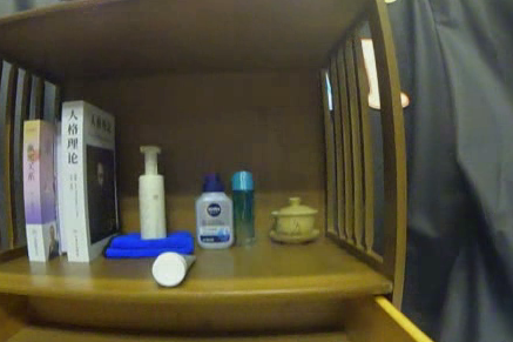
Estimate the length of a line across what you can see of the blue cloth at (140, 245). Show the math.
Physical span ≈ 13.3 cm
Edges: (107, 246), (192, 244)
Span in pixels = √((192 - 107)² + (246 - 244)²) = 85 px
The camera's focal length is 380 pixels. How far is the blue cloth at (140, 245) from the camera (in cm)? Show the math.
Depth = focal length × physical span / span in pixels = 380 × 13.3 / 85 = 59.5 cm
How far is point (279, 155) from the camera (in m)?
0.73
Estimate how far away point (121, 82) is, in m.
0.72
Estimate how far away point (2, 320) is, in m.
0.43
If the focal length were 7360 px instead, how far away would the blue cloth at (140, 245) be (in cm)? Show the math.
Depth = focal length × physical span / span in pixels = 7360 × 13.3 / 85 = 1151.6 cm
